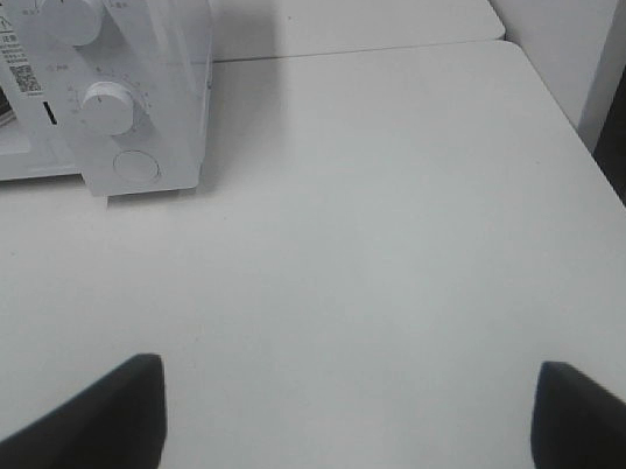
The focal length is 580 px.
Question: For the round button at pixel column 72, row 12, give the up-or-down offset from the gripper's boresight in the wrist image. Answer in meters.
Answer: up 0.078 metres

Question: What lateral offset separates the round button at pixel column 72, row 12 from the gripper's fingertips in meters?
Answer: left 0.174 metres

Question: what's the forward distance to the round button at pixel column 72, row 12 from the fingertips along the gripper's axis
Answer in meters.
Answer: ~0.308 metres

